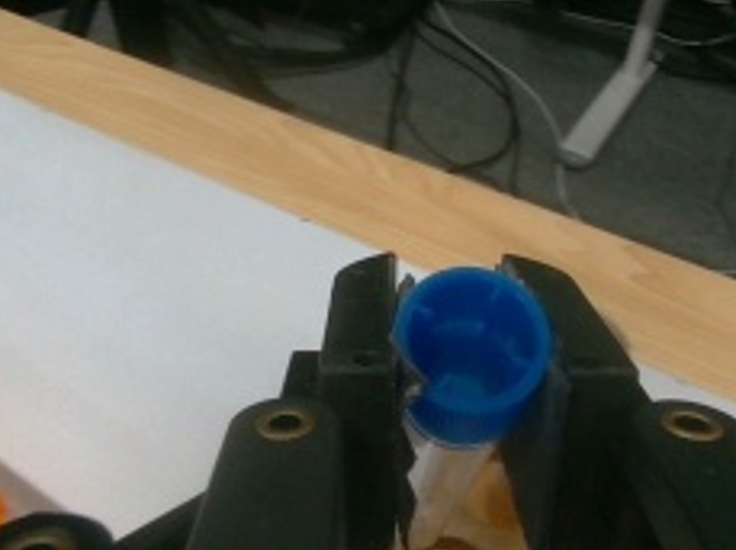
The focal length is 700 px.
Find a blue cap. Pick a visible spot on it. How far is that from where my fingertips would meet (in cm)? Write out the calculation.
Where the fingertips would meet: at (433, 319), depth ≈ 11.2 cm
Blue cap: at (474, 348), depth ≈ 9.5 cm
Ahead = object depth - fingertip depth = 9.5 - 11.2 = -1.7 cm
Right of the fingertips ≈ 0.4 cm
Down from the fingertips ≈ 0.3 cm
Total distance = sqrt(ahead^2 + right^2 + down^2) = sqrt((-1.7)^2 + 0.4^2 + 0.3^2) = 1.8 cm
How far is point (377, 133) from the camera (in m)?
1.490
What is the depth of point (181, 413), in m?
0.293
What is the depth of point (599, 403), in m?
0.075
